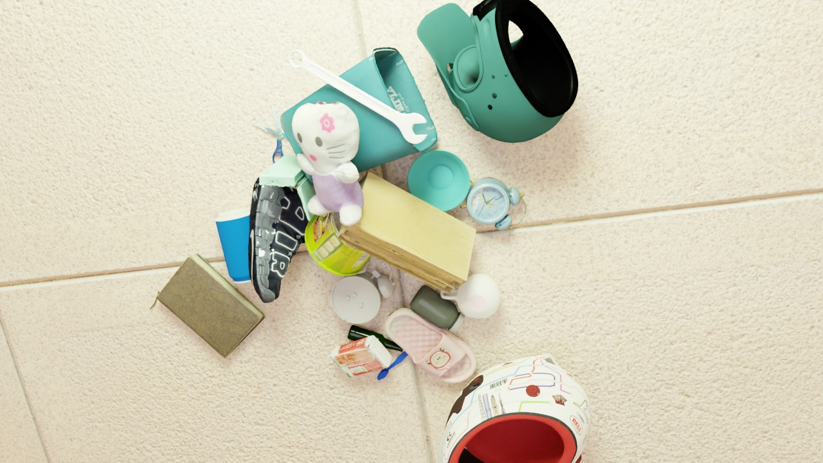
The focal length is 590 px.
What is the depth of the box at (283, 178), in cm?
112.9
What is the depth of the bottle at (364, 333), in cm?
128.0
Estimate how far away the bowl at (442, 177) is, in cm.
116.1
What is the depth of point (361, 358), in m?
1.25
